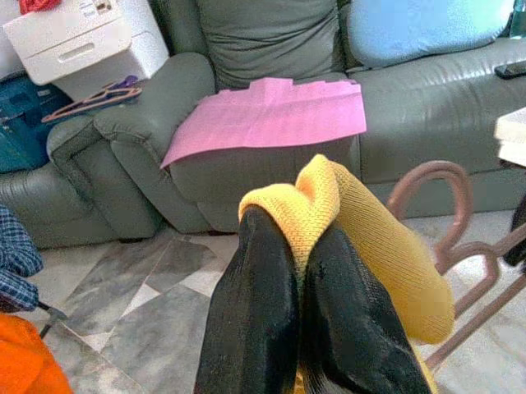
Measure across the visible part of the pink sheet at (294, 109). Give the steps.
True size ≈ 57.2 cm
Edges: (178, 128), (361, 99)
Apparent size = √((361 − 178)² + (128 − 99)²) = 185 px
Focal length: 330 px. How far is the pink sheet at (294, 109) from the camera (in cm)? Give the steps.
Depth = focal length × true size / apparent size = 330 × 57.2 / 185 = 102.0 cm
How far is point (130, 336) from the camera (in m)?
1.05
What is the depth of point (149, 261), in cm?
129.8
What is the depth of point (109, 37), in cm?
104.4
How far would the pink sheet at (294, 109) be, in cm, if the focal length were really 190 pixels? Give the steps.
Depth = focal length × true size / apparent size = 190 × 57.2 / 185 = 58.7 cm
